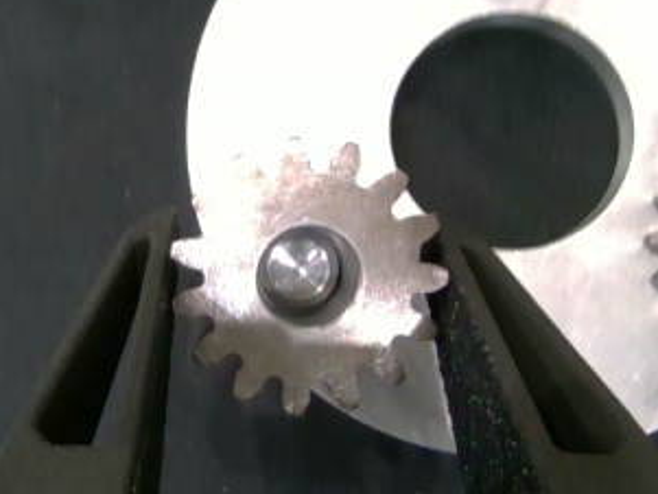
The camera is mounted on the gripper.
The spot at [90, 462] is 8.8 centimetres above the table.
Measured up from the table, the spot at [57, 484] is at 9.0 centimetres.
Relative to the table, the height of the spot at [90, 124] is 0.0 centimetres.
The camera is 16.0 centimetres above the table.
